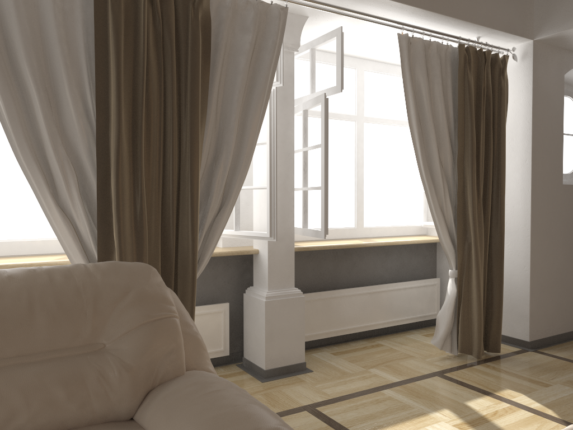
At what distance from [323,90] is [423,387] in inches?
77.9

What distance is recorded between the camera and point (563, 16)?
11.4 feet

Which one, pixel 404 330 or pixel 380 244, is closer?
pixel 380 244

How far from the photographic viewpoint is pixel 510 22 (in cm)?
351

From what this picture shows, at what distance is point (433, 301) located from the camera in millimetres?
4313

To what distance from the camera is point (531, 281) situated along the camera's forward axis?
12.2 feet

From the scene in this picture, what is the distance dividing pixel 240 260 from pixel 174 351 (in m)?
1.84

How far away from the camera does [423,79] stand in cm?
331

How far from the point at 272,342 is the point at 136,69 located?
1806 millimetres

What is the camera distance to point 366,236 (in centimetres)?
419

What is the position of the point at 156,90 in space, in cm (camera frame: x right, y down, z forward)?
(-62, -59, 235)

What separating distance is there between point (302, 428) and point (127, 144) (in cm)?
160

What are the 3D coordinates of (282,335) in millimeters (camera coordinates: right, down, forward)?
(-23, 766, 3167)

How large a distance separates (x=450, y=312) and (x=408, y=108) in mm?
1449

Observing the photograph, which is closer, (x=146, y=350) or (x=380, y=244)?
(x=146, y=350)

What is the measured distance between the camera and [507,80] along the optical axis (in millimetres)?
3698

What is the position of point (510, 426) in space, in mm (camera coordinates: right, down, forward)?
(1110, 1049, 2457)

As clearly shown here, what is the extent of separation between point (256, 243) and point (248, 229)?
0.22 metres

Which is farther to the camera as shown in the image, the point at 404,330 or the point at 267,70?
the point at 404,330

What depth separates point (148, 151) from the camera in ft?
7.65

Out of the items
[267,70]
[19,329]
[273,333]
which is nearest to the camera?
[19,329]

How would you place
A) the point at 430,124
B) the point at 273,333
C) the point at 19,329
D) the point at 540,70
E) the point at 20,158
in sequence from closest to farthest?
the point at 19,329, the point at 20,158, the point at 273,333, the point at 430,124, the point at 540,70

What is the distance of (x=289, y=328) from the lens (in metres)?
3.19
